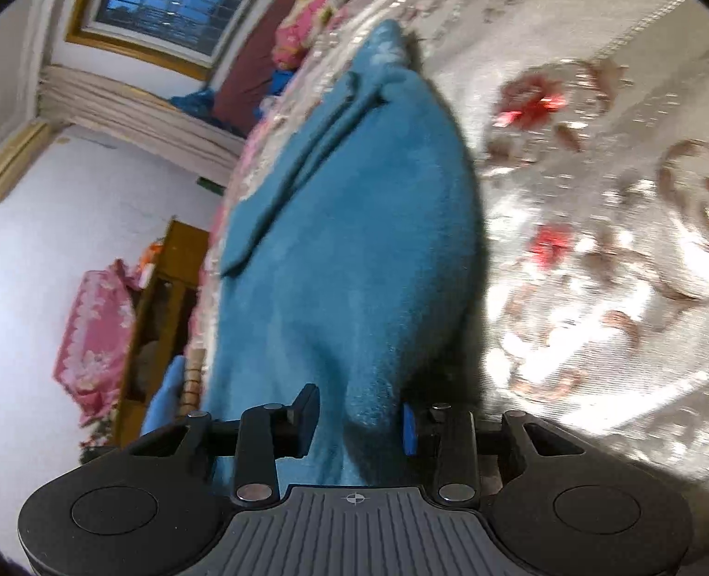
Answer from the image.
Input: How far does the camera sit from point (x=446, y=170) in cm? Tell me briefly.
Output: Roughly 17.7 cm.
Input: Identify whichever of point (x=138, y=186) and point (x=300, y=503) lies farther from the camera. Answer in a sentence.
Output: It's point (x=138, y=186).
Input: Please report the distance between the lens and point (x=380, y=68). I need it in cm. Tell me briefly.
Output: Looks like 27.0 cm.
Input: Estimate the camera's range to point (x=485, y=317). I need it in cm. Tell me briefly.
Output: 14.4 cm.
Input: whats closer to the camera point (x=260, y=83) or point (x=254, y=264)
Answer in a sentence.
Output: Point (x=254, y=264) is nearer the lens.
